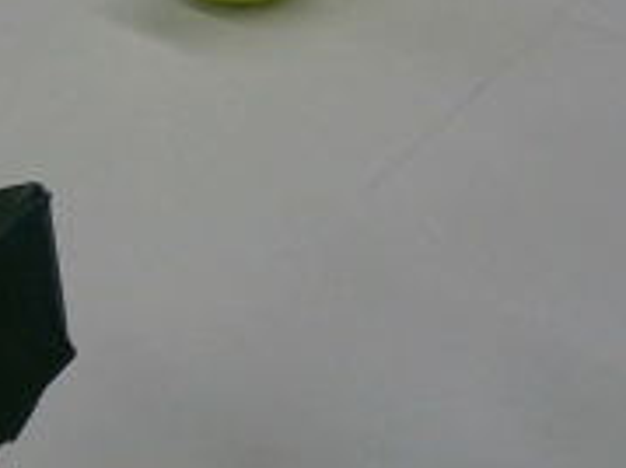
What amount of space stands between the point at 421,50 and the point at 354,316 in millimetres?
129

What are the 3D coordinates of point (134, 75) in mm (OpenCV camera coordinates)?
(-61, -56, 266)

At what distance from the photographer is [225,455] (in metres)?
0.16

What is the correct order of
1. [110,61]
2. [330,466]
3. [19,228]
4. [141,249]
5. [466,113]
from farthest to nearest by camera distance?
[110,61]
[466,113]
[141,249]
[330,466]
[19,228]

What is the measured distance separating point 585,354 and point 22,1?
10.19 inches

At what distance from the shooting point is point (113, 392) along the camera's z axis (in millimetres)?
169

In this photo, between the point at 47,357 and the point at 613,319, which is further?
the point at 613,319

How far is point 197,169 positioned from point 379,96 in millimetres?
67

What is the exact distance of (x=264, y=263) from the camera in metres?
0.20

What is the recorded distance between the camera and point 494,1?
11.88 inches

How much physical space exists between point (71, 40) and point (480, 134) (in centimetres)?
15.7

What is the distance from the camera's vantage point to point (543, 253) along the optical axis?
0.20 m

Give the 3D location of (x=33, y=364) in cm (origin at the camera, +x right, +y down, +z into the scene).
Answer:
(-3.0, 1.4, 8.5)

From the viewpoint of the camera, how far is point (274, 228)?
20.6 cm

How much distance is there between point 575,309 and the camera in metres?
0.18

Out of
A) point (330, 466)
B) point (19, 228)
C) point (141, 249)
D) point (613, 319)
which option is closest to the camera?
point (19, 228)

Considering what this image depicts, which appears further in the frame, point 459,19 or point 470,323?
point 459,19

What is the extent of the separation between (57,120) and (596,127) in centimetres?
17.2

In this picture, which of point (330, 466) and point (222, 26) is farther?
point (222, 26)

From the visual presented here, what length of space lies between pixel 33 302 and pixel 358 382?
0.316 ft

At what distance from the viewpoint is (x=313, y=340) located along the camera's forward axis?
177 millimetres

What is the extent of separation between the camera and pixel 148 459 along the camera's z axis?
157mm

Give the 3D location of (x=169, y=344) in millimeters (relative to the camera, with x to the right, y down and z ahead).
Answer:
(-32, 25, 179)
